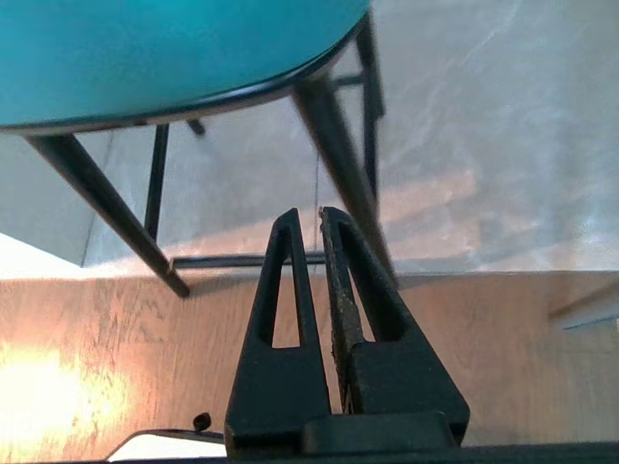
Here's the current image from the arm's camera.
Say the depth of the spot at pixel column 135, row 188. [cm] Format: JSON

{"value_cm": 93.8}

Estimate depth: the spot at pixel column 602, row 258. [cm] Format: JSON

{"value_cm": 70.7}

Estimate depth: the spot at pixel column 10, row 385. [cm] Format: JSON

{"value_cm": 81.8}

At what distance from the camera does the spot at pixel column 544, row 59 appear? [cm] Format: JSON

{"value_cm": 86.5}

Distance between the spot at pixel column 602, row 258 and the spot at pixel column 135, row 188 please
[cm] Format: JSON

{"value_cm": 91.9}

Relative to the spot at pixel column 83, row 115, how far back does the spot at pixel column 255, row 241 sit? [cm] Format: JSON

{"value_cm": 56.7}

